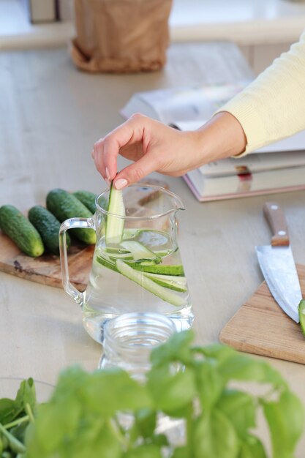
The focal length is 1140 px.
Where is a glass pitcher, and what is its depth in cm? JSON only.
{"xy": [132, 260], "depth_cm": 133.0}
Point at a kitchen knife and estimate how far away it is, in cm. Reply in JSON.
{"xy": [280, 263], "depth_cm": 155.3}
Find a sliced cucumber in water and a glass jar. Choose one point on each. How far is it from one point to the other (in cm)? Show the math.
Sliced cucumber in water: at (149, 284), depth ≈ 132.2 cm
Glass jar: at (135, 359), depth ≈ 112.6 cm
Offset in the image plane ≈ 6.5 cm
Depth offset = 132.2 − 112.6 = 19.6 cm
Total distance = √(offset in the image plane² + depth offset²) = √(6.5² + 19.6²) = 20.6 cm
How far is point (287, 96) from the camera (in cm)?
167.6
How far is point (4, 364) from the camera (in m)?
1.372
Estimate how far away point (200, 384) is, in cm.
93.1
